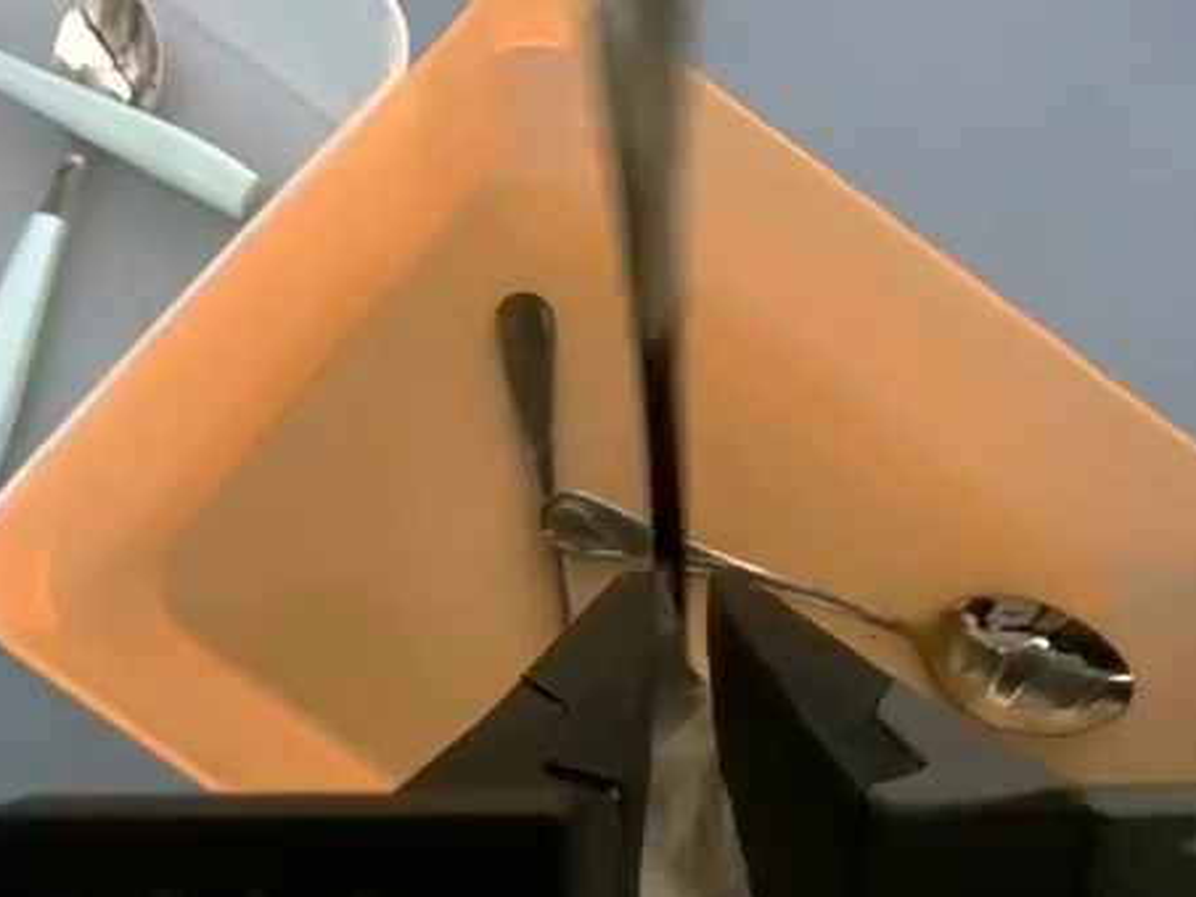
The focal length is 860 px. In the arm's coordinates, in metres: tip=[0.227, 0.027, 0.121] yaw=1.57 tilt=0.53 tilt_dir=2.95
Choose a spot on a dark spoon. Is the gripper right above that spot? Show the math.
Dark spoon: at (1020, 660)
Going straight down, the gripper lands at: (607, 619)
Gap right in the picture ≈ 0.114 m
Gap up in the picture ≈ -0.011 m
Picture right, in the arm's axes = (cos(yaw), sin(yaw)) = (cos(1.57), sin(1.57)) = (0.001, 1.000)
Picture up, in the arm's axes = (-sin(yaw), cos(yaw)) = (-1.000, 0.001)
Move = gap right * picture right + gap up * picture up = 0.114 * (0.001, 1.000) + (-0.011) * (-1.000, 0.001) = (0.011, 0.114) m
Target = tip + move = (0.227, 0.027) + (0.011, 0.114) = (0.238, 0.141) m
Distance to move = sqrt(0.011^2 + 0.114^2) = 0.115 m
Lined up (within 0.02 m)? 0.115 >= 0.02, so no
